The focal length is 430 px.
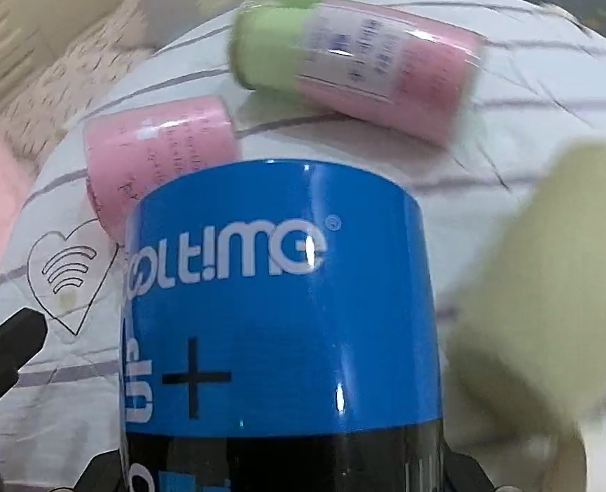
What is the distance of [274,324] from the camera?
64mm

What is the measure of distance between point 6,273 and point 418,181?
0.245 meters

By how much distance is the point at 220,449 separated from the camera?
5.8cm

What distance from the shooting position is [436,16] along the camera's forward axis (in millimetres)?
299

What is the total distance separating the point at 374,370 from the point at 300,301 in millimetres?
16

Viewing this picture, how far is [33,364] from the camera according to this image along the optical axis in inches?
7.36

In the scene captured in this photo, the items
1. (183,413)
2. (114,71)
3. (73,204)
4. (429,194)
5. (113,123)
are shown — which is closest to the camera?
(183,413)

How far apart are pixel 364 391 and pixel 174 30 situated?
1148 millimetres

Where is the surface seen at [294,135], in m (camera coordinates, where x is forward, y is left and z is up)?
(0.243, 0.004, 0.064)

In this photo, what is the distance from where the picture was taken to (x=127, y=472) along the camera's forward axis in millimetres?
68

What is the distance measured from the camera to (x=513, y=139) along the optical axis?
9.06 inches

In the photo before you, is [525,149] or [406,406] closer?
[406,406]

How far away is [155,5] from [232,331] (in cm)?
123.2

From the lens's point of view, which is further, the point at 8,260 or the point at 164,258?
the point at 8,260

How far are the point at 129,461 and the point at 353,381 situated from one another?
0.144ft

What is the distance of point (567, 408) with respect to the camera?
114 mm

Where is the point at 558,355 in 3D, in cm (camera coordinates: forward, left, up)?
(11.5, -8.0, -3.1)

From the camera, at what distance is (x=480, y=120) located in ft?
0.784

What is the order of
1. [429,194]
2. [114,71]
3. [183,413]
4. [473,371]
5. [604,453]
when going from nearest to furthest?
[183,413] → [604,453] → [473,371] → [429,194] → [114,71]

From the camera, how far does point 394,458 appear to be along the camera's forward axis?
0.205 ft

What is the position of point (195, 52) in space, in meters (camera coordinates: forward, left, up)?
(0.301, 0.079, 0.150)

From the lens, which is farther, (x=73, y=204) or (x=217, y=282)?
(x=73, y=204)

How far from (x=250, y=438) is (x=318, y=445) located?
1.0 cm
